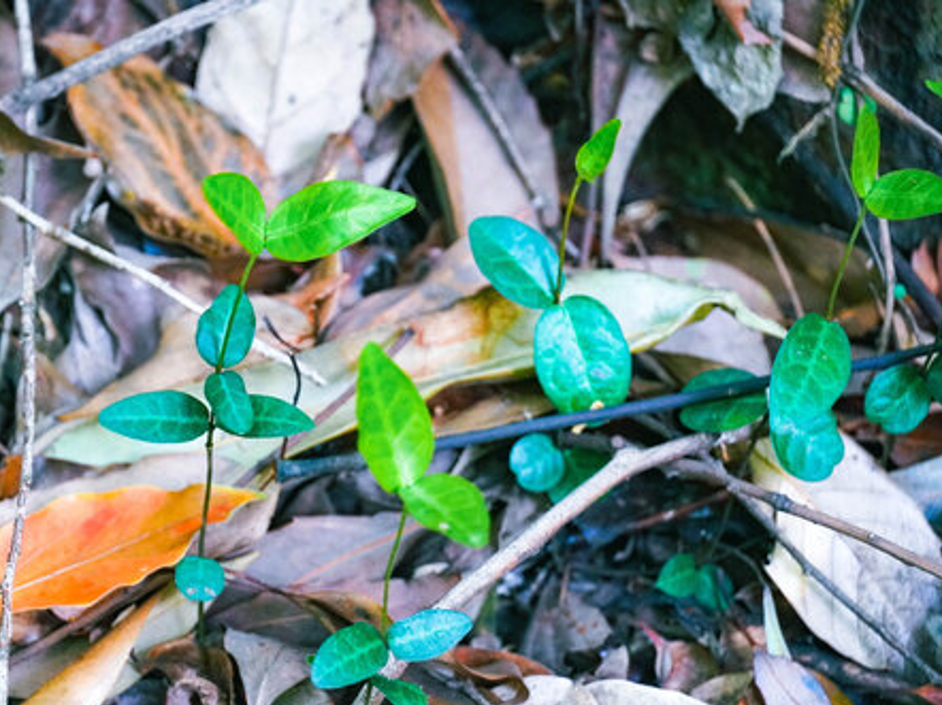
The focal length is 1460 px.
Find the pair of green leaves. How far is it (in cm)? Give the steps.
Position in the image: (303, 216)
Opposite edges: (214, 211), (408, 211)
Apparent span = 408 - 214 = 194 px
Physical span: about 4.4 cm
Distance from the camera = focal length * physical span / apparent span = 1460 * 4.4 / 194 = 33.1 cm
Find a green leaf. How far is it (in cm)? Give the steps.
Position in the image: (391, 422)
Opposite edges: (371, 343), (405, 484)
Apparent span = sqrt((405 - 371)^2 + (484 - 343)^2) = 145 px
Physical span: about 3.3 cm
Distance from the camera = focal length * physical span / apparent span = 1460 * 3.3 / 145 = 33.2 cm
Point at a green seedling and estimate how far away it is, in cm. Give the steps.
Position in the image: (235, 331)
Opposite edges: (175, 578), (312, 186)
Apparent span = sqrt((312 - 175)^2 + (578 - 186)^2) = 415 px
Physical span: about 10.0 cm
Distance from the camera = focal length * physical span / apparent span = 1460 * 10.0 / 415 = 35.2 cm
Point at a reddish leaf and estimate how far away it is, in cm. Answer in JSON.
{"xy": [86, 548], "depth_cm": 38.9}
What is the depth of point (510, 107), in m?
0.50
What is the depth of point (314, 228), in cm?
33.2
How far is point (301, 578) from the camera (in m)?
0.41
